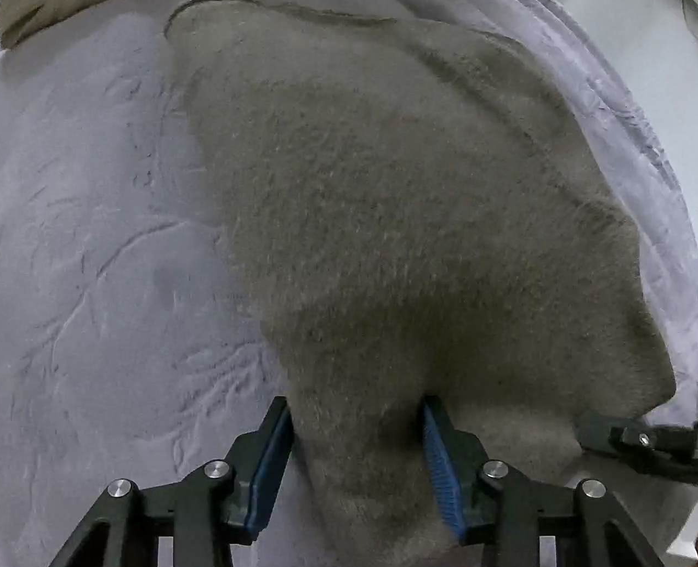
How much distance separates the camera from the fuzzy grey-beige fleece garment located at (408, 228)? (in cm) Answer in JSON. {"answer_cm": 12.1}
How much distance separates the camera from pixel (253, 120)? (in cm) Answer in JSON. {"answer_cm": 12.8}
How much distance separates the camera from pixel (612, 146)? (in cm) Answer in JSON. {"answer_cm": 21.3}
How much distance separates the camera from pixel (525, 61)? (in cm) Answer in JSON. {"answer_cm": 16.8}
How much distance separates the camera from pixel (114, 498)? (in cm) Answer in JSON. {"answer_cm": 5.4}
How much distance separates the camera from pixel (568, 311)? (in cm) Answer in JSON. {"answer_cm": 13.2}
